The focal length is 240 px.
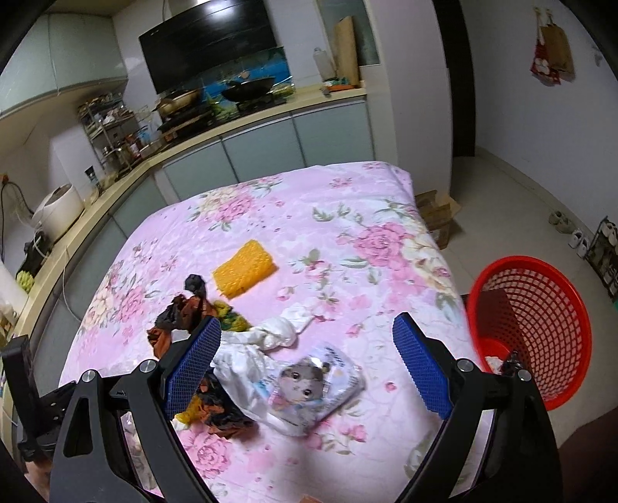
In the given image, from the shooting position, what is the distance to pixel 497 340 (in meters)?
0.308

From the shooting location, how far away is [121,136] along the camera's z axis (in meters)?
1.059

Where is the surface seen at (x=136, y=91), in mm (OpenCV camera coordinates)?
(-1222, -1163, 1064)

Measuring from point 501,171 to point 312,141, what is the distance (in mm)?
1776

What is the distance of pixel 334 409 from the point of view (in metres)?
0.164

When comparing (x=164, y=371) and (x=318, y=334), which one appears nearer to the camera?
(x=164, y=371)

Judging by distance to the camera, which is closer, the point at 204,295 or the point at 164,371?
the point at 164,371

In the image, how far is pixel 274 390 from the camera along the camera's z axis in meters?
0.156

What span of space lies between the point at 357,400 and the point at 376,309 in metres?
0.093

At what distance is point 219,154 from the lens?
1.071 metres

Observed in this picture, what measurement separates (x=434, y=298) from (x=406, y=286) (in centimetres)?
3.3

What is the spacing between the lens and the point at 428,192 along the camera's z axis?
106.8cm

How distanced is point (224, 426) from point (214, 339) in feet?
0.319

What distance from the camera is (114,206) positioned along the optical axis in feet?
2.401

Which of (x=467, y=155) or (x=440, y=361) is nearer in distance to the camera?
(x=440, y=361)

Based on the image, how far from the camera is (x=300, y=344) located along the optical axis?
221 millimetres

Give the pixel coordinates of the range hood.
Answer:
(210, 3)

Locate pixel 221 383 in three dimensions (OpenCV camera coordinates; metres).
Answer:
(-0.065, 0.098, 0.154)
